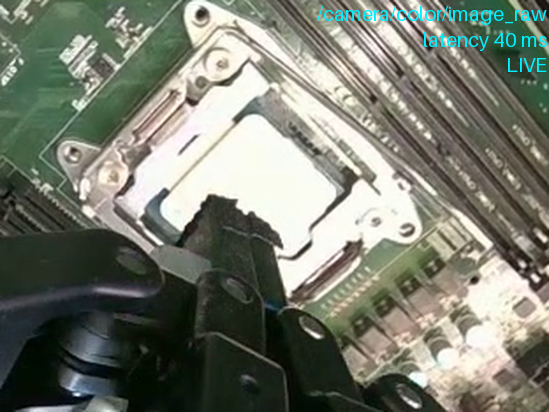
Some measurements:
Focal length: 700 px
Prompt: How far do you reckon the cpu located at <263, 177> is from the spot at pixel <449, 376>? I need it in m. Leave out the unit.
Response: 0.107

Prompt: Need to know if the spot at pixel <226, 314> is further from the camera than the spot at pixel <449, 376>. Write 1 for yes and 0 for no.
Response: 0

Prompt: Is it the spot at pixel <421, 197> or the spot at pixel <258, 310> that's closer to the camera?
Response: spot at pixel <258, 310>

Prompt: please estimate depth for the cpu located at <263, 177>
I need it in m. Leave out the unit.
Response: 0.213

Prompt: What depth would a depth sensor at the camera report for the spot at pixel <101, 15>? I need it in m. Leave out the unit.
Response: 0.198

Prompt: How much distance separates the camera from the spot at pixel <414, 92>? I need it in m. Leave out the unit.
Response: 0.216

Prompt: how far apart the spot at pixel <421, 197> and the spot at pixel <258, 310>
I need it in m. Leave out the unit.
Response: 0.123

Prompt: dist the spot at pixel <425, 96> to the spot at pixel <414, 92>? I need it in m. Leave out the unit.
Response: 0.003

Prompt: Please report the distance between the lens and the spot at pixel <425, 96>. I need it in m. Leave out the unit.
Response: 0.216

